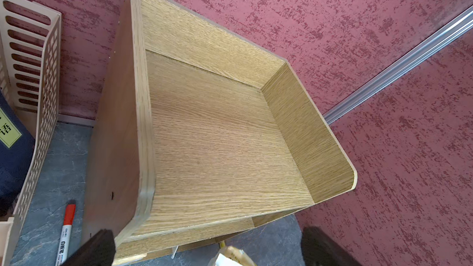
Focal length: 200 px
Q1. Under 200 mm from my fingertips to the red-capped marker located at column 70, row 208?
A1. Nope.

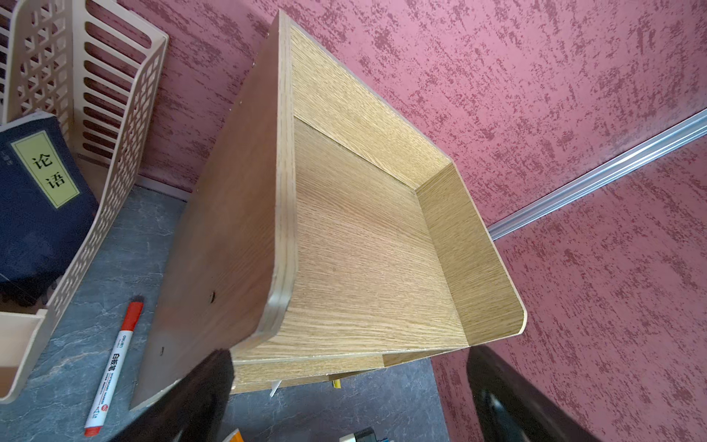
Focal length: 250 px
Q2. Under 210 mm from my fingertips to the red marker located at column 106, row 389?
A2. Nope.

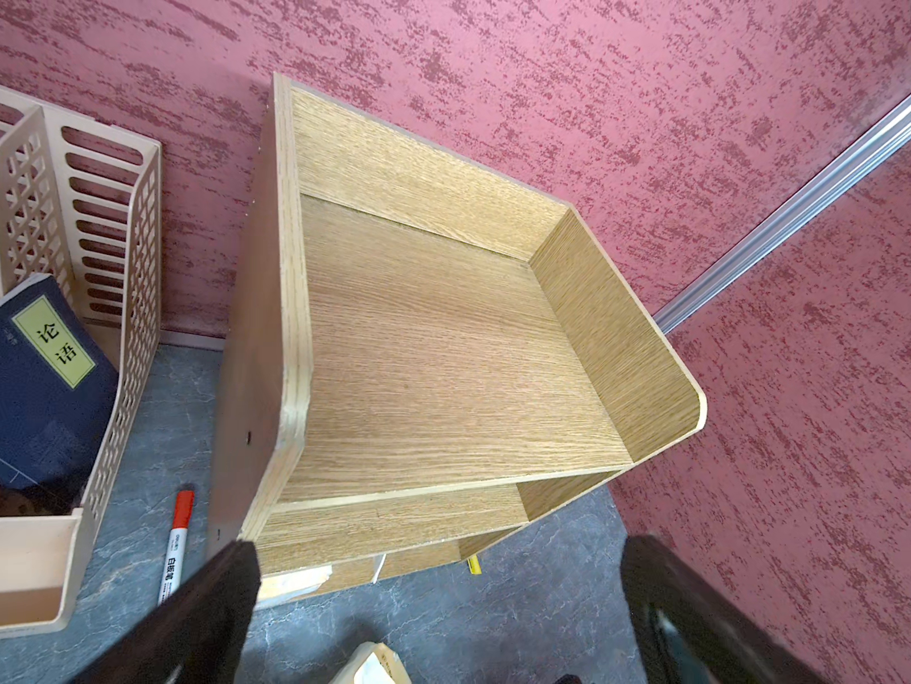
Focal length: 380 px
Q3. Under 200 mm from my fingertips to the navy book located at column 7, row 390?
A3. Nope.

